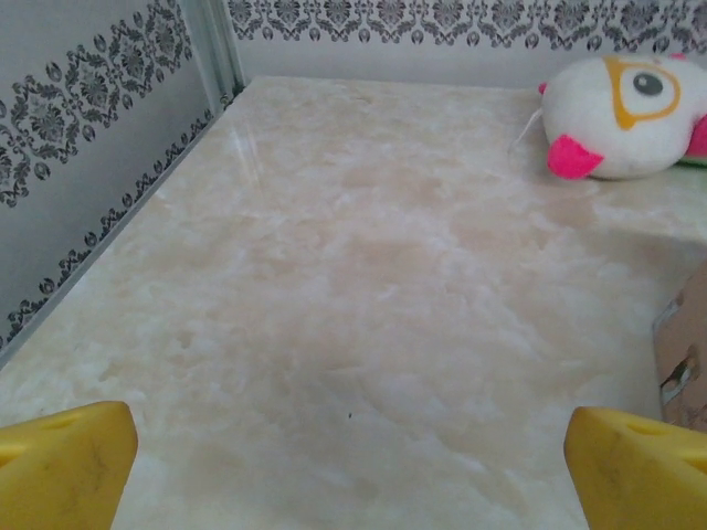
the plush toy @ (622, 115) offset from fingertips - Right 191 millimeters, then up 36 millimeters, then forward 251 millimeters.
